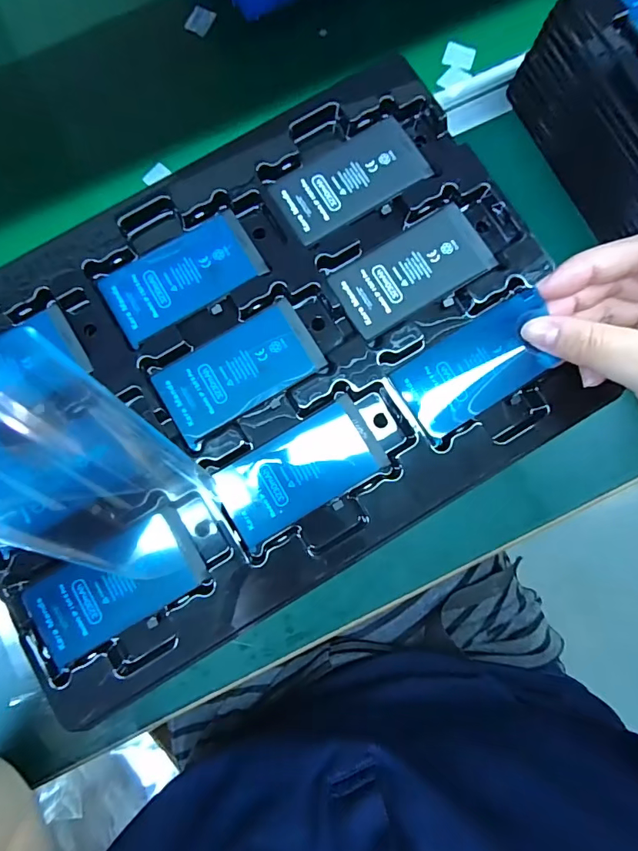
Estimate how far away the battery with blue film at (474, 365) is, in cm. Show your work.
Edge pixels: (405, 405), (547, 312)
True span ≈ 8.8 cm
Span in pixels = sqrt((547 - 405)^2 + (405 - 312)^2) = 170 px
Focal length ≈ 440 px
Distance from the camera = focal length * true span / span in pixels = 440 * 8.8 / 170 = 22.8 cm
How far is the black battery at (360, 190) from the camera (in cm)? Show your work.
Edge pixels: (284, 217), (414, 142)
True span ≈ 8.5 cm
Span in pixels = sqrt((414 - 284)^2 + (217 - 142)^2) = 150 px
Distance from the camera = focal length * true span / span in pixels = 440 * 8.5 / 150 = 24.9 cm
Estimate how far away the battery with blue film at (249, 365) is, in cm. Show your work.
Edge pixels: (170, 415), (305, 328)
True span ≈ 8.6 cm
Span in pixels = sqrt((305 - 170)^2 + (415 - 328)^2) = 161 px
Distance from the camera = focal length * true span / span in pixels = 440 * 8.6 / 161 = 23.5 cm
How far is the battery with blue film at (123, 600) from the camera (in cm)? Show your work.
Edge pixels: (37, 632), (193, 542)
True span ≈ 9.1 cm
Span in pixels = sqrt((193 - 37)^2 + (632 - 542)^2) = 180 px
Distance from the camera = focal length * true span / span in pixels = 440 * 9.1 / 180 = 22.2 cm
